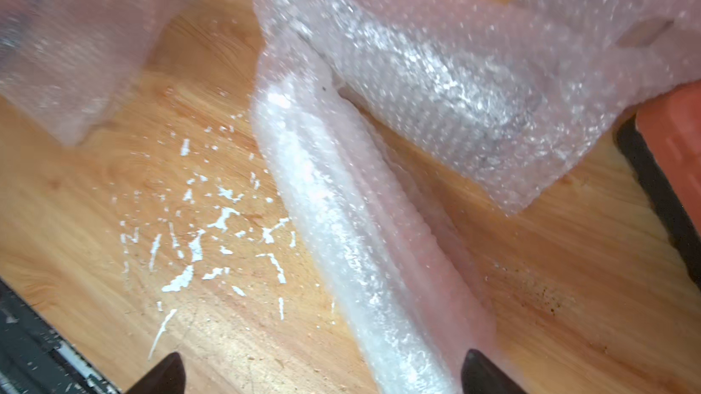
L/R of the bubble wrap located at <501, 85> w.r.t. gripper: Right.
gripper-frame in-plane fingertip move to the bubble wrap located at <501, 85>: Right 11.1 cm, up 7.0 cm.
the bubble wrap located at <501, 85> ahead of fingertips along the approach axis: 13.3 cm.
